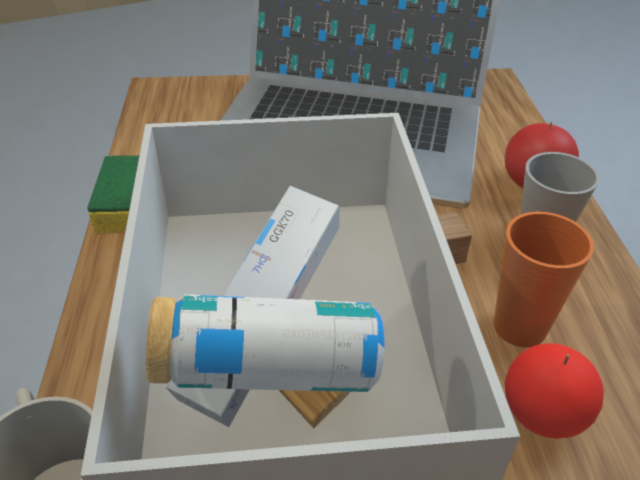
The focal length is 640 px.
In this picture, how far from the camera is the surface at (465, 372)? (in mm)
469
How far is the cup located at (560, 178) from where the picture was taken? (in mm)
696
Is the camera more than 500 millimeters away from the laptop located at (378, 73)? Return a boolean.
True
